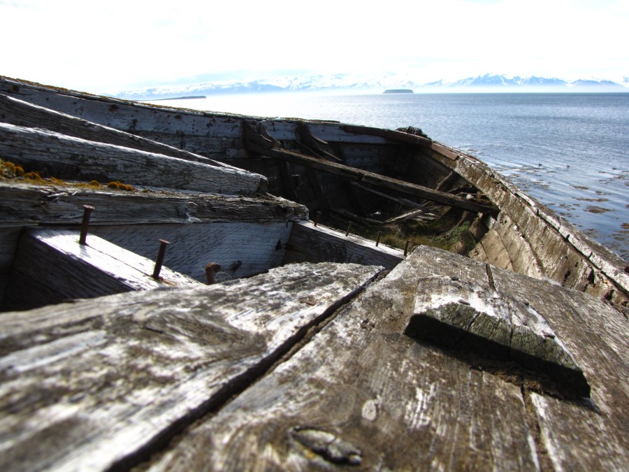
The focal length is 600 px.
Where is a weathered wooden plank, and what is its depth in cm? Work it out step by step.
Location: (371, 179)
Endpoints: (247, 145), (495, 210)
Apparent size = sqrt((495 - 247)^2 + (210 - 145)^2) = 256 px
True size ≈ 175.0 cm
Distance from the camera = focal length * true size / apparent size = 600 * 175.0 / 256 = 410.2 cm
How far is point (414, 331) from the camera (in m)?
1.28
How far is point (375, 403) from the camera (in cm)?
114.0
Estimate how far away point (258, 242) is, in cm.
205.6
